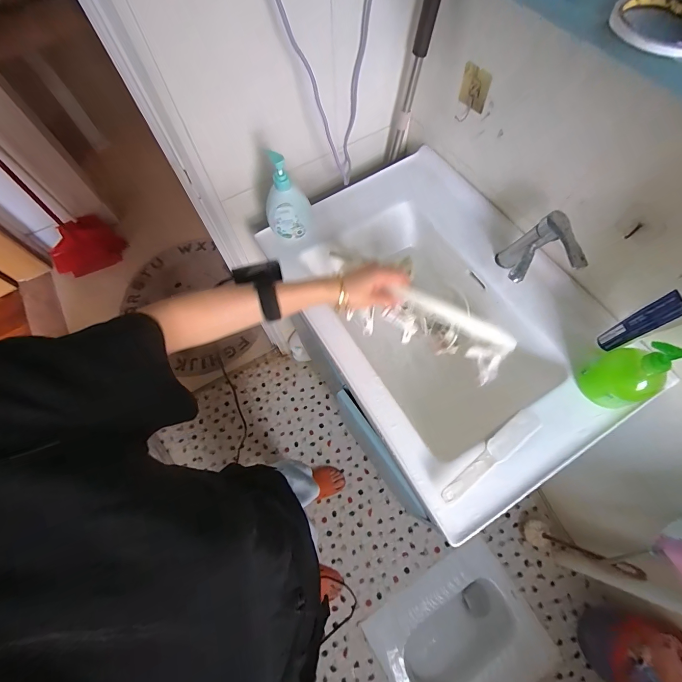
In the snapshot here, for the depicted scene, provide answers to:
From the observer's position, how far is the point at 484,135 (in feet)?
2.171

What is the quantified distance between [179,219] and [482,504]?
2.190 metres

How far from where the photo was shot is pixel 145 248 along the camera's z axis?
198.0 cm

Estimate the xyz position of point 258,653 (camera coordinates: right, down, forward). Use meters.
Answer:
(-0.061, 0.233, 0.248)

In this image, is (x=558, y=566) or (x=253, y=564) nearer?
(x=253, y=564)

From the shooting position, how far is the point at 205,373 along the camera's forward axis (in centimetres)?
145.4

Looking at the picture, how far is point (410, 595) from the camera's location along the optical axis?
3.693 feet

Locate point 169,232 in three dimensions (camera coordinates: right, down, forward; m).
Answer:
(-1.050, -0.666, 2.035)

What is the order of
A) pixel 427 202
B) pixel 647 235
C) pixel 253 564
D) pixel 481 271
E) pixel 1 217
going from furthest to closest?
pixel 1 217 > pixel 427 202 > pixel 481 271 > pixel 647 235 > pixel 253 564

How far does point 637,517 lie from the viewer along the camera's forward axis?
0.797 m

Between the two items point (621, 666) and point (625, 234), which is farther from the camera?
point (621, 666)

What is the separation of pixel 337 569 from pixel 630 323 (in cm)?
114.6

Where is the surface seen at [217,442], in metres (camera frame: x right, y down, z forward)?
(-0.501, 0.412, 1.348)

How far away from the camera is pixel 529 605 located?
3.655 ft

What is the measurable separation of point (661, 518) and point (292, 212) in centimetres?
104.9

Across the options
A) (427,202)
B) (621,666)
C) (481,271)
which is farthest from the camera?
(621,666)

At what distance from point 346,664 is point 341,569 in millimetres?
254

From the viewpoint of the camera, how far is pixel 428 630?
1124mm

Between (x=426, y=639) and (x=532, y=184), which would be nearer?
(x=532, y=184)

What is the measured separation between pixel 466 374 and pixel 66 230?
1.971 m

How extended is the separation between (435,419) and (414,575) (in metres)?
0.788

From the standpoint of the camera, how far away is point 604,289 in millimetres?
585

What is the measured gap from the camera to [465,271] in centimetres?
73.4
